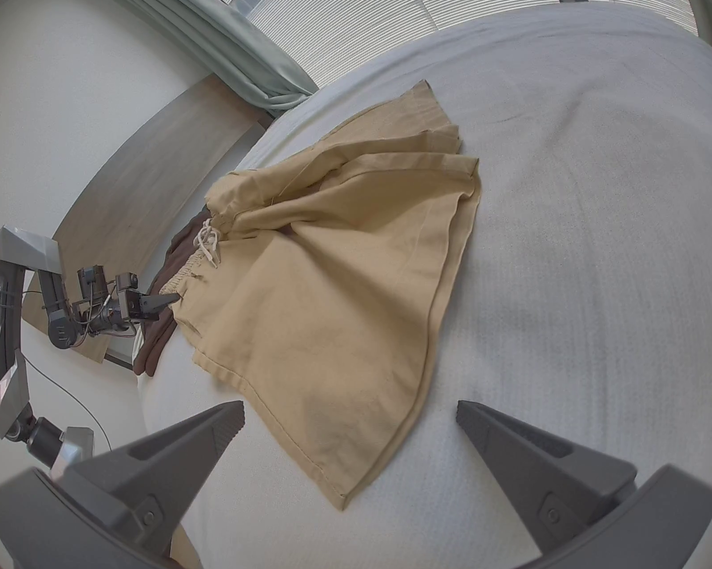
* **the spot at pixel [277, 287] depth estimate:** 19.8 centimetres
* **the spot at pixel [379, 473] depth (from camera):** 8.7 centimetres
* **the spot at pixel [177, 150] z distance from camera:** 76.9 centimetres
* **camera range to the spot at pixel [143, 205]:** 67.8 centimetres
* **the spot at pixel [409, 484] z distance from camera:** 7.8 centimetres
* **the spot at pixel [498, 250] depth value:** 10.7 centimetres
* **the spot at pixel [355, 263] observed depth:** 14.7 centimetres
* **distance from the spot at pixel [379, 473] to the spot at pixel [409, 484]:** 1.5 centimetres
